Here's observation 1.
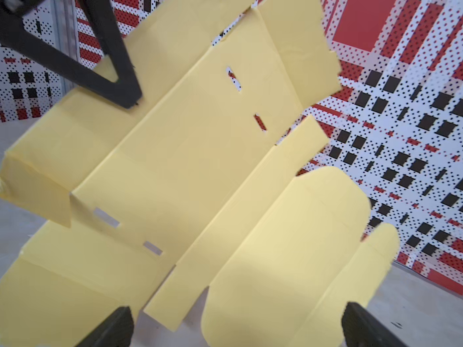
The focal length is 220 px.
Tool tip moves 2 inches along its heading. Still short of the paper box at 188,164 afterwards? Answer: yes
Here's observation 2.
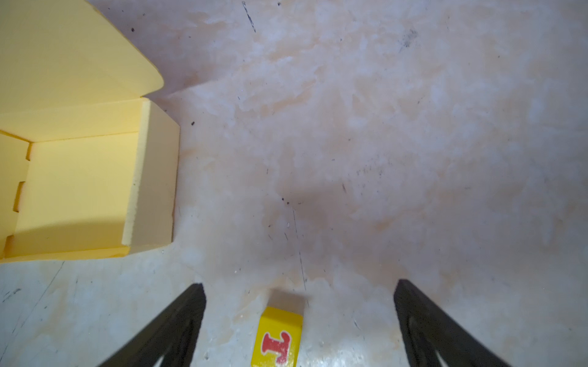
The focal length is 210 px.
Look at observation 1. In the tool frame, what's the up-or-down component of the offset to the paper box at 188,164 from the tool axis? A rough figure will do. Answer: up by 1 inch
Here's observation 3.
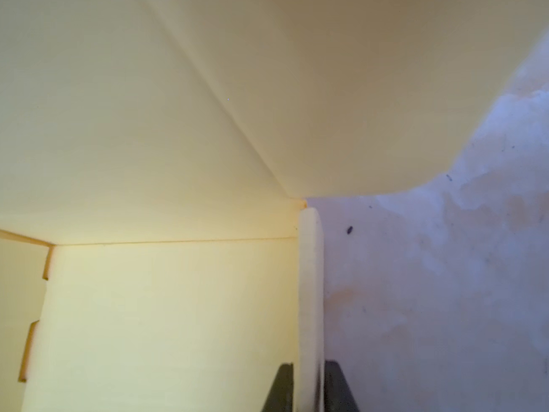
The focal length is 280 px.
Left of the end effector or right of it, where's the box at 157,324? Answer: left
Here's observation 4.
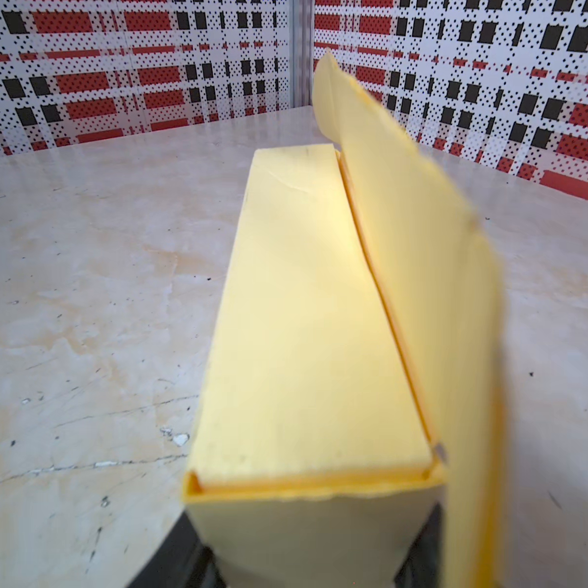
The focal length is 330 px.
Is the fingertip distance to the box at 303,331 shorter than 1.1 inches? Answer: no
